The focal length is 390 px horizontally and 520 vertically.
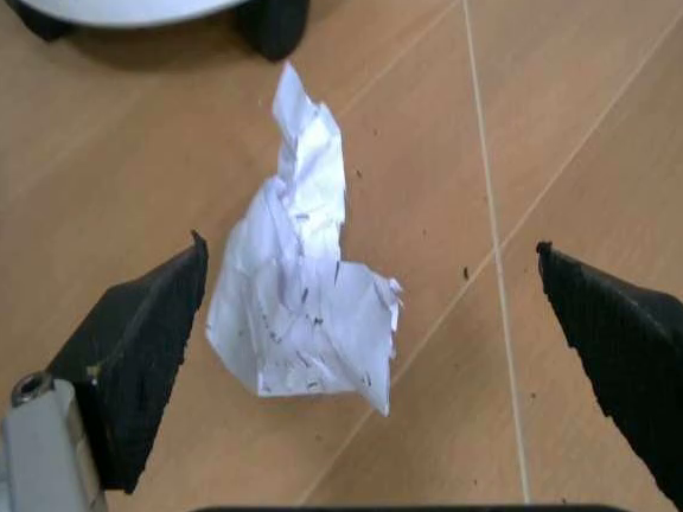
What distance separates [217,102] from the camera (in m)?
0.348

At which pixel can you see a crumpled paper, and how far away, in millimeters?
(306, 288), 195 millimeters

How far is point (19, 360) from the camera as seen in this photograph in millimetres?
270

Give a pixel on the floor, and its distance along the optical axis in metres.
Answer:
(572, 140), 0.317 metres

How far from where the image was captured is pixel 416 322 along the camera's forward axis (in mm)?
269

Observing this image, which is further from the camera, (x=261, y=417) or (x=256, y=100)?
(x=256, y=100)

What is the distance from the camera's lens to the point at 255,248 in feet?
0.668

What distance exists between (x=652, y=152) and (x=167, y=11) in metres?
0.388

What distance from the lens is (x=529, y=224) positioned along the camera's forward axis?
0.291m

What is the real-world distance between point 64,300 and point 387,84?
0.296 meters

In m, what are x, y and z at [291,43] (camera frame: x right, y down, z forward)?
(-0.046, -0.145, 0.346)

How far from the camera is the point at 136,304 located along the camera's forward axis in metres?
0.086

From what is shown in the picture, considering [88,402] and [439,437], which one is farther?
[439,437]

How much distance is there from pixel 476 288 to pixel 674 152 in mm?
191

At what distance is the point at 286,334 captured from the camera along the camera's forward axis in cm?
19.3

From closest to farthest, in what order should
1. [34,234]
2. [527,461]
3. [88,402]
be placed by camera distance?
1. [88,402]
2. [527,461]
3. [34,234]

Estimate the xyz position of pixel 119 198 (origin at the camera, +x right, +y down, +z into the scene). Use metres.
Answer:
(-0.187, -0.036, 0.316)

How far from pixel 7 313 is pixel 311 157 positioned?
0.257m

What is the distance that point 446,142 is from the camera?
1.054 ft
